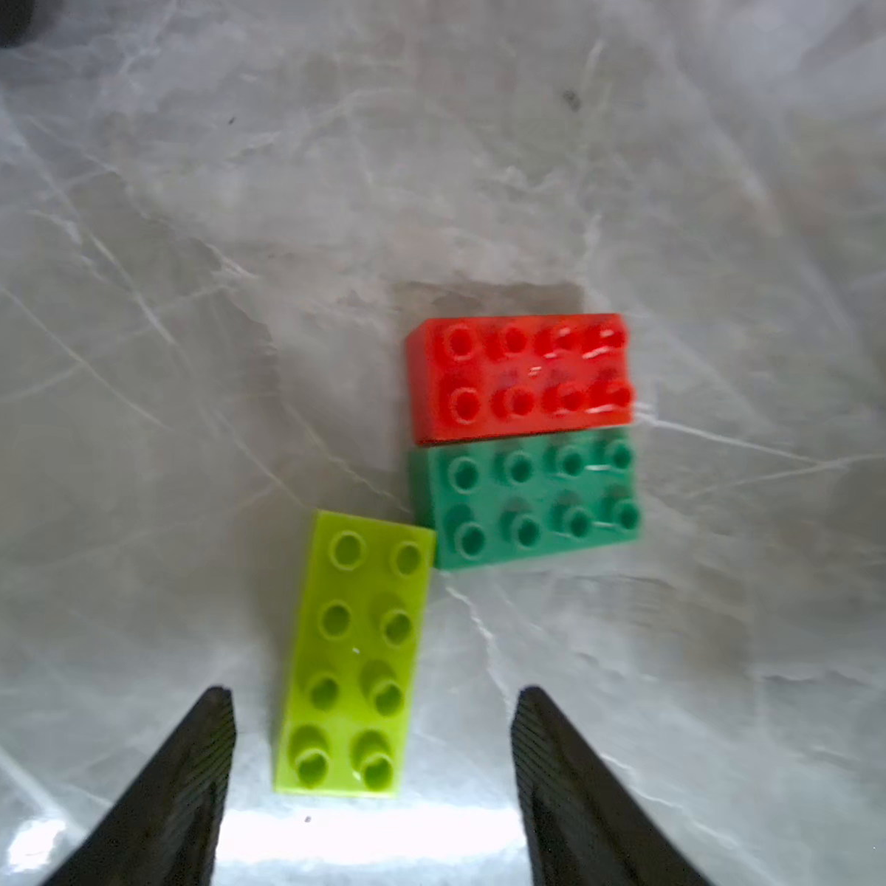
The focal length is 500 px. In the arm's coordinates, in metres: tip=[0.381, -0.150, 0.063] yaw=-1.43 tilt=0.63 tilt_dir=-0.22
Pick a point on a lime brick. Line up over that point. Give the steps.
Lime brick: pixel (354, 651)
Spot straight below the gripper: (341, 665)
Offset right in the image ~ 0.004 m
Offset up in the image ~ 0.004 m
Image right, in the arm's axes = (cos(yaw), sin(yaw)) = (cos(-1.43), sin(-1.43)) = (0.140, -0.990)
Image up, in the arm's axes = (-sin(yaw), cos(yaw)) = (0.990, 0.140)
Move = offset right * image right + offset up * image up = 0.004 * (0.140, -0.990) + 0.004 * (0.990, 0.140) = (0.005, -0.003) m
Target = tip + move = (0.381, -0.150) + (0.005, -0.003) = (0.386, -0.153) m
Distance to move = sqrt(0.005**2 + (-0.003)**2) = 0.006 m
Already lined up (within 0.02 m)? 0.006 < 0.02, so yes
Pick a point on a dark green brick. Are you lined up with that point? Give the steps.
Dark green brick: pixel (527, 500)
Spot straight below the gripper: (341, 665)
Offset right in the image ~ 0.054 m
Offset up in the image ~ 0.039 m
Image right, in the arm's axes = (cos(yaw), sin(yaw)) = (cos(-1.43), sin(-1.43)) = (0.140, -0.990)
Image up, in the arm's axes = (-sin(yaw), cos(yaw)) = (0.990, 0.140)
Move = offset right * image right + offset up * image up = 0.054 * (0.140, -0.990) + 0.039 * (0.990, 0.140) = (0.046, -0.048) m
Target = tip + move = (0.381, -0.150) + (0.046, -0.048) = (0.427, -0.198) m
Distance to move = sqrt(0.046**2 + (-0.048)**2) = 0.066 m
Lined up (within 0.02 m)? 0.066 >= 0.02, so no
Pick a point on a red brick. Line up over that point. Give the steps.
Red brick: pixel (519, 375)
Spot straight below the gripper: (341, 665)
Offset right in the image ~ 0.053 m
Offset up in the image ~ 0.073 m
Image right, in the arm's axes = (cos(yaw), sin(yaw)) = (cos(-1.43), sin(-1.43)) = (0.140, -0.990)
Image up, in the arm's axes = (-sin(yaw), cos(yaw)) = (0.990, 0.140)
Move = offset right * image right + offset up * image up = 0.053 * (0.140, -0.990) + 0.073 * (0.990, 0.140) = (0.080, -0.042) m
Target = tip + move = (0.381, -0.150) + (0.080, -0.042) = (0.461, -0.192) m
Distance to move = sqrt(0.080**2 + (-0.042)**2) = 0.090 m
Already lined up (within 0.02 m)? 0.090 >= 0.02, so no
